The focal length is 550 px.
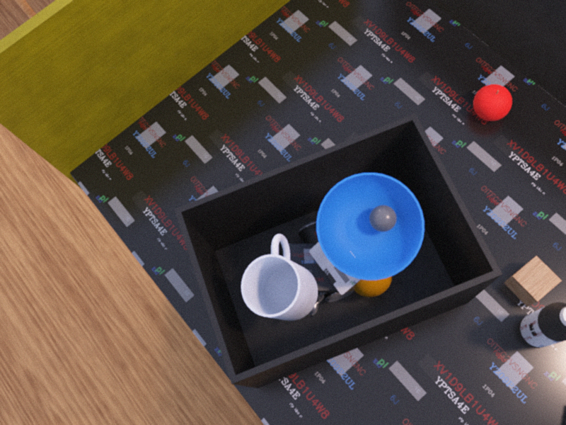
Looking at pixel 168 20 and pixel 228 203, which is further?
pixel 168 20

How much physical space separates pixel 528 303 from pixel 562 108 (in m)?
0.380

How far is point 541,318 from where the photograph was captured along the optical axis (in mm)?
789

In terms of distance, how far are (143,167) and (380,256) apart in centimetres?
51.2

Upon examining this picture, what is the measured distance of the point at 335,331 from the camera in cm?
92.7

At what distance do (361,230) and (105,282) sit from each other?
1.181 metres

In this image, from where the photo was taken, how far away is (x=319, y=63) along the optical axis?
1107 millimetres

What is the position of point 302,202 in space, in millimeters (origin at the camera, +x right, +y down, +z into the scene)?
(33, -16, 940)

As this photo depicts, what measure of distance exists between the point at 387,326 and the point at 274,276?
0.610ft

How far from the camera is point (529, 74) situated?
1.217m

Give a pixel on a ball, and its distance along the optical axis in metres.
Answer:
(383,218), 0.791 metres

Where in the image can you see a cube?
(533,281)

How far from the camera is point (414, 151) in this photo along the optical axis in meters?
0.854

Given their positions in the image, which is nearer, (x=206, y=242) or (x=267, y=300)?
(x=267, y=300)

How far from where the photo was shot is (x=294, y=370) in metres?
0.870

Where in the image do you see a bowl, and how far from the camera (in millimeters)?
[358,233], 829 millimeters

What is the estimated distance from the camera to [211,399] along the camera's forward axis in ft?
5.285

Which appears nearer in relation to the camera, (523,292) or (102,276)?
(523,292)

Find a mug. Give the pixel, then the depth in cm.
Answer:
(279,285), 83.8 cm

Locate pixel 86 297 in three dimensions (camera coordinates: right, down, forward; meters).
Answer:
(-0.630, 0.271, 1.758)

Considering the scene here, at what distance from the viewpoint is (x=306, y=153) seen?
1045 millimetres
